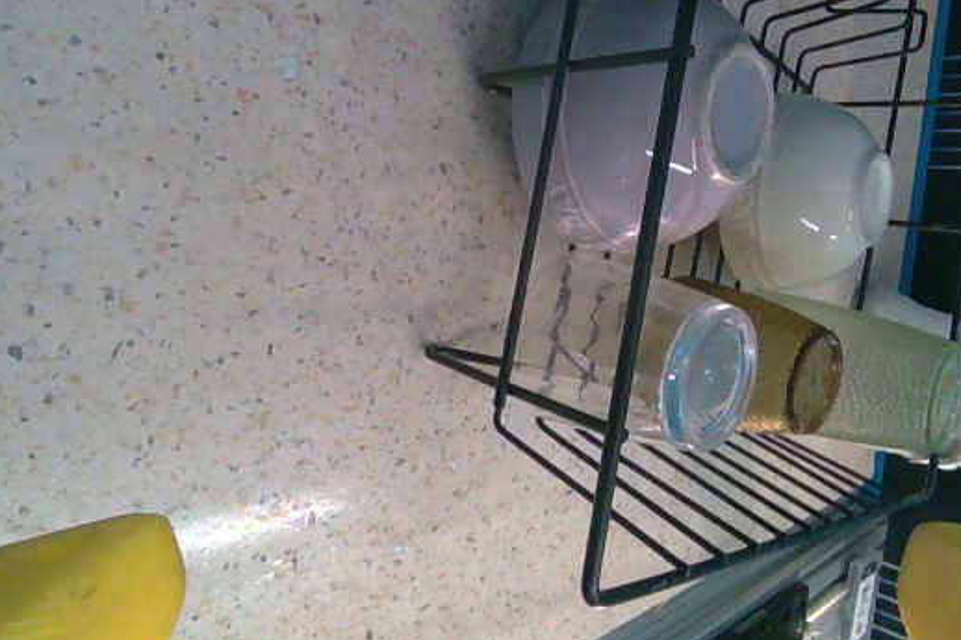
Input: Which wording, closer to or farther from, turns 'the lilac cup at pixel (639, 110) is ___ the lens than the cream cup at pixel (815, 204)' into an incorrect statement?
Output: Farther from.
Input: A person stands across from the camera looking straight at it. To that person, is the lilac cup at pixel (639, 110) on the left or right side of the pale yellow-green cup at pixel (889, 388)?
Output: Right.
Input: To touch the cream cup at pixel (815, 204), would the camera have to travel farther than the lilac cup at pixel (639, 110) is from it?
Output: Yes.
Input: Rejecting the object shown lower in the frame, which of the pale yellow-green cup at pixel (889, 388) or the lilac cup at pixel (639, 110) would be chosen?
Output: The lilac cup.
Input: If an outpainting tool extended the scene outward past the lilac cup at pixel (639, 110), away from the pale yellow-green cup at pixel (889, 388), which border would grow, right or left?
Output: Left.
Input: If the photo were rotated 180 degrees, which side would the amber cup at pixel (778, 371) end up on, left or right?
Output: Left.
